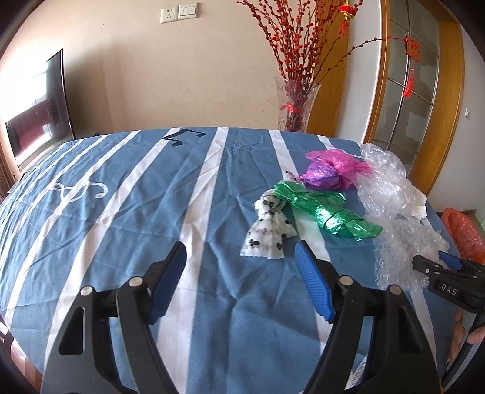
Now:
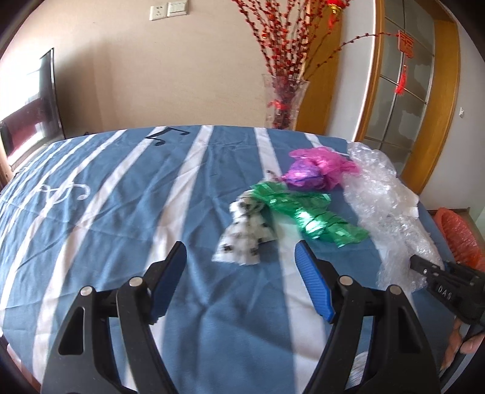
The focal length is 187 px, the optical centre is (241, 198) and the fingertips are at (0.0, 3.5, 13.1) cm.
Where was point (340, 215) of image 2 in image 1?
[356, 212]
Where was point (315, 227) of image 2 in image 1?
[334, 223]
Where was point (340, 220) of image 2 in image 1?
[356, 217]
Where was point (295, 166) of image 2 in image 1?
[312, 167]
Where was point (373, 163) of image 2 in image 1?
[385, 164]
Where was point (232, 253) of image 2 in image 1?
[258, 248]
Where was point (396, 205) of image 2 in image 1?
[405, 205]
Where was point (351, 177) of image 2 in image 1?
[364, 177]
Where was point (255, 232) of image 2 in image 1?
[279, 228]
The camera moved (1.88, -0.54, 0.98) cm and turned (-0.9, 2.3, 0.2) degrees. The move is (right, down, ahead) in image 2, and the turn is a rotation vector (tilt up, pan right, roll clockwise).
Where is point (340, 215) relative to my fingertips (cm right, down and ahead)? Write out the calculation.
Same point in image 1: (356, 212)
Lens distortion: too large to triangulate
Depth by eye ≈ 22.6 cm
Right of the camera ≈ 13.4 cm
Down from the camera ≈ 2.3 cm
From the fingertips = (right, down, depth) − fingertips = (13.4, 2.3, 22.6) − (0.0, 3.5, 13.1) = (13.4, -1.2, 9.5) cm
If I closed now, would that point be between the fingertips? no
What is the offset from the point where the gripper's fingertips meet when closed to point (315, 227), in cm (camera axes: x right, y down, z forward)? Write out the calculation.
Same point in image 1: (334, 223)
Lens distortion: too large to triangulate
Depth by eye ≈ 18.4 cm
Right of the camera ≈ 7.8 cm
Down from the camera ≈ 3.1 cm
From the fingertips = (right, down, depth) − fingertips = (7.8, 3.1, 18.4) − (0.0, 3.5, 13.1) = (7.8, -0.4, 5.3) cm
If I closed now, would that point be between the fingertips? no
